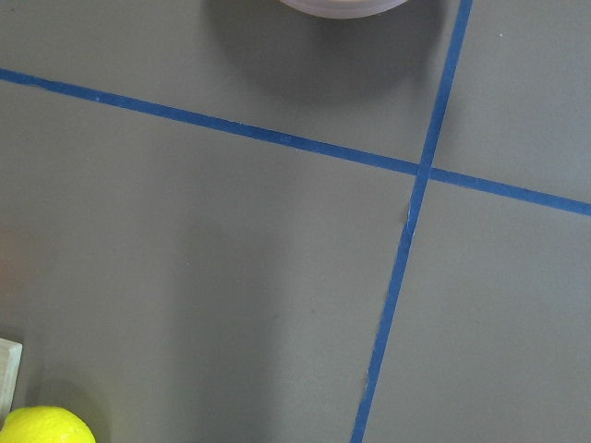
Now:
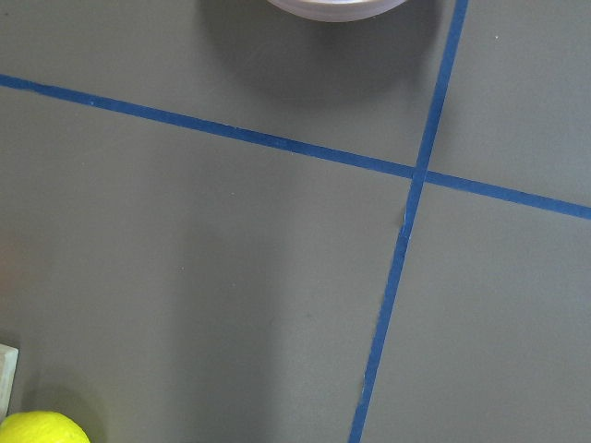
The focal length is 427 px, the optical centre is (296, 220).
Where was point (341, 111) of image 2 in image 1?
[346, 108]
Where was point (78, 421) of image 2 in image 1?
[82, 416]
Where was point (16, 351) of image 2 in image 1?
[19, 346]
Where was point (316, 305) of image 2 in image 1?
[320, 301]
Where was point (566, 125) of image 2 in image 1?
[569, 123]
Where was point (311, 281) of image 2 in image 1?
[315, 278]
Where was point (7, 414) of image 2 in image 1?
[11, 409]
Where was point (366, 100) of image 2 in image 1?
[370, 97]
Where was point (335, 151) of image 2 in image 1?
[340, 148]
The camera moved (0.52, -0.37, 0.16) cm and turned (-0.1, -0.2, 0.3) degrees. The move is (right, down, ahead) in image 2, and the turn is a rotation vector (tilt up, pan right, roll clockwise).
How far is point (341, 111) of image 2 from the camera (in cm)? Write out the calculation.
Match in image 1: (346, 108)
Lens distortion: small
Corrected for the turn = (346, 108) rotated by (0.1, 0.2, -0.3) degrees = (347, 107)
Disparity in x = 347 - 341 = 6 px, too small to triangulate
Depth: about 36.1 cm
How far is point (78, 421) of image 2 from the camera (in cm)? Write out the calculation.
Match in image 1: (82, 416)
Lens distortion: small
Corrected for the turn = (82, 416) rotated by (0.1, 0.2, -0.3) degrees = (85, 416)
Disparity in x = 85 - 78 = 7 px, too small to triangulate
Depth: about 37.9 cm
